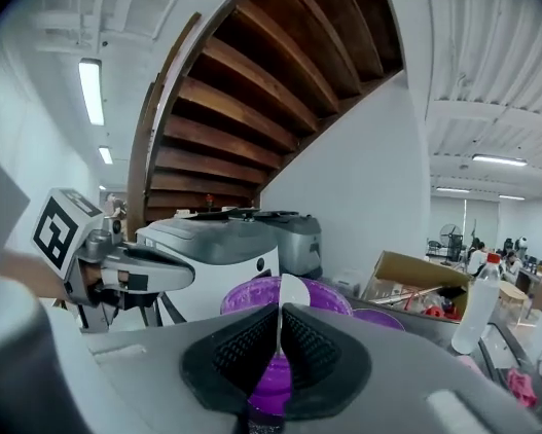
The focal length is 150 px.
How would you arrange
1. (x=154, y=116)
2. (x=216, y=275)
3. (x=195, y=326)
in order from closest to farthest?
(x=195, y=326), (x=216, y=275), (x=154, y=116)

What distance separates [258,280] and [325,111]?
1.548 meters

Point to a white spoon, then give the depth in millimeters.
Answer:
(291, 290), 123 millimeters

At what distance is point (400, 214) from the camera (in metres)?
1.051

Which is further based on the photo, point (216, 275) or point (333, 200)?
point (333, 200)

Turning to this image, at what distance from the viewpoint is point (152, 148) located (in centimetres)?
88.6

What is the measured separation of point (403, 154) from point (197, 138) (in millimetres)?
1621

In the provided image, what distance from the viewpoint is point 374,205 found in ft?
3.867

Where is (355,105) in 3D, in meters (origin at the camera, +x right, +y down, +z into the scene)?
(0.757, -1.052, 1.155)

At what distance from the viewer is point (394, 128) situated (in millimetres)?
1007

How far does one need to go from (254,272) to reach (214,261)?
0.169m

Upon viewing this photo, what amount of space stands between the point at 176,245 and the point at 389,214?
1463 millimetres

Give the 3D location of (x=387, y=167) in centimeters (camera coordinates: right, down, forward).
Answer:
(97.4, -44.0, 108.9)

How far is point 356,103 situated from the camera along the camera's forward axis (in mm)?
1128

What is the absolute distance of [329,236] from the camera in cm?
144.4

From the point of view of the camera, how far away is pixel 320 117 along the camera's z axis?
4.368ft

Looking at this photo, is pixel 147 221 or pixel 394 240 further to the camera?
pixel 147 221

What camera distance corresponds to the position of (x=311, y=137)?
1433 mm
